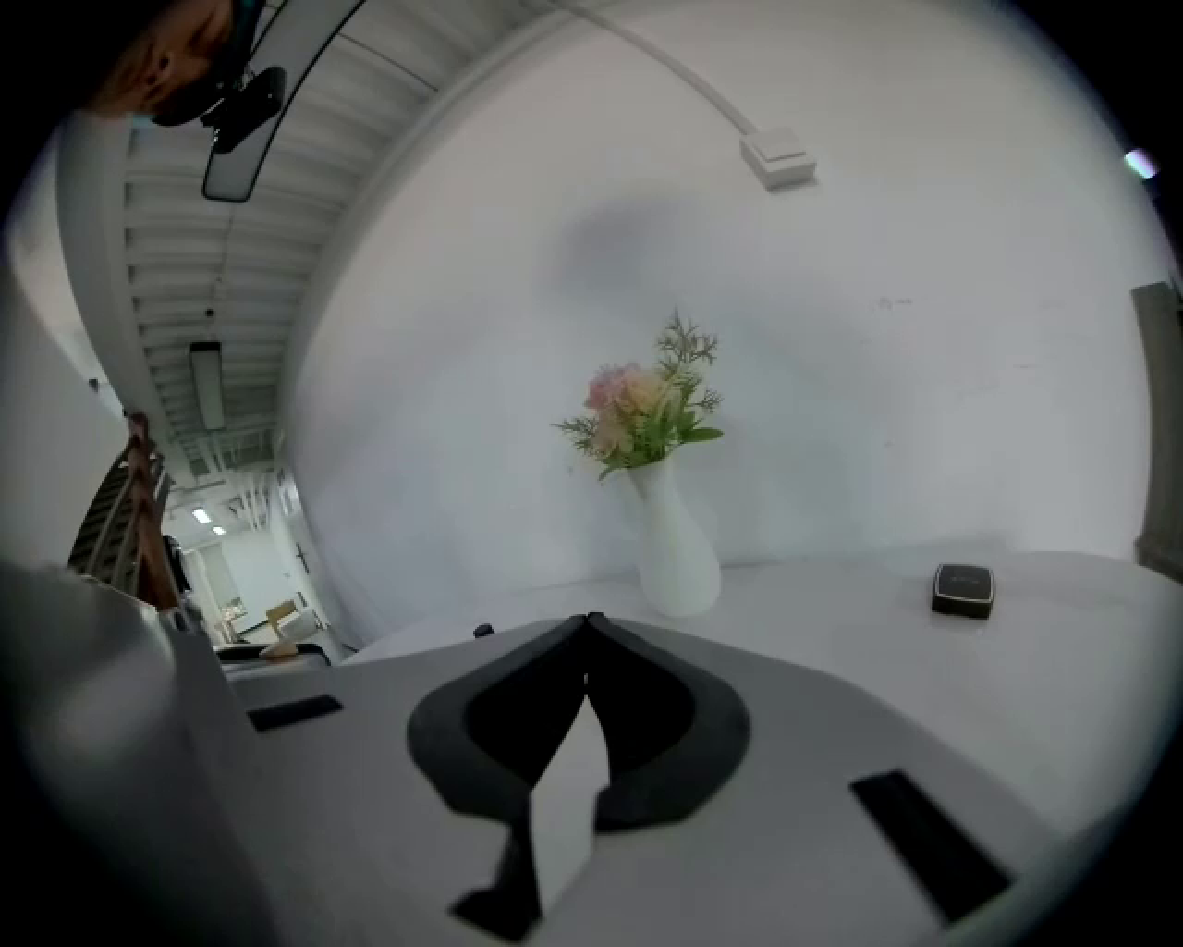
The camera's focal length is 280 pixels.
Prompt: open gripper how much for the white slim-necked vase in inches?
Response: 3.2

